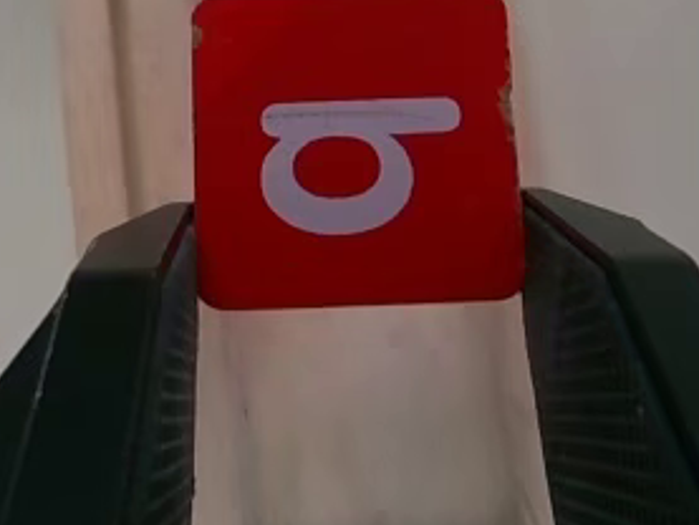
Operator: Estimate the distance from the camera to the spot at pixel (152, 397). In cm, please. Round it. Write numbers in words.
Robot: Seven centimetres.
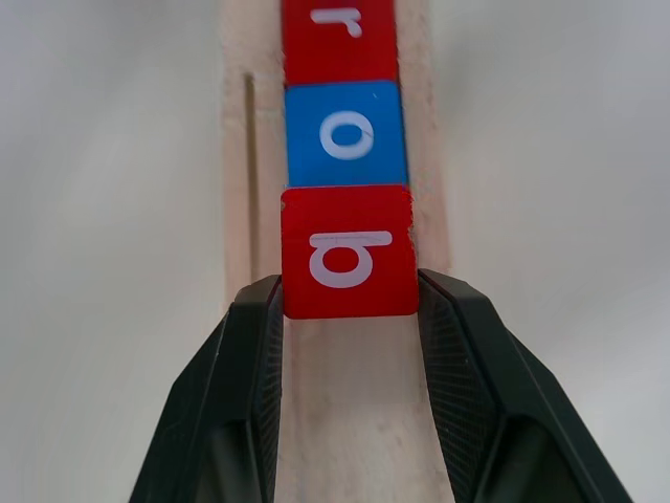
Operator: Estimate the distance from the camera to the spot at pixel (289, 341). In cm, please. Round it. Write numbers in words.
Robot: Ten centimetres.
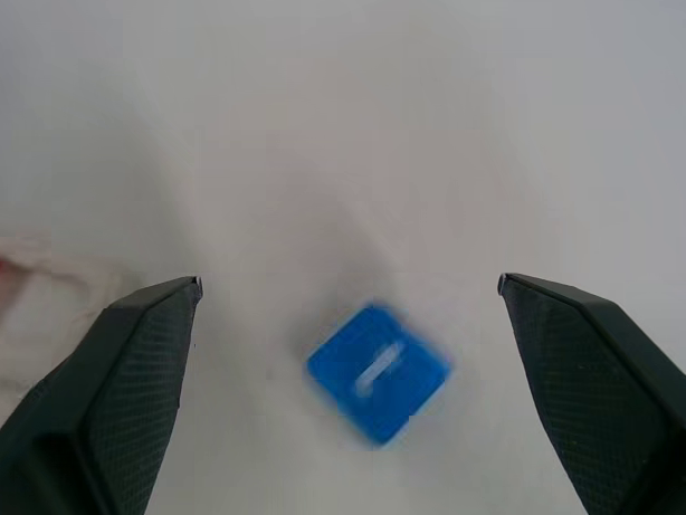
Operator: Estimate the distance from the camera to the spot at pixel (393, 298). In cm, please. Round it. Write numbers in words.
Robot: Fifteen centimetres.
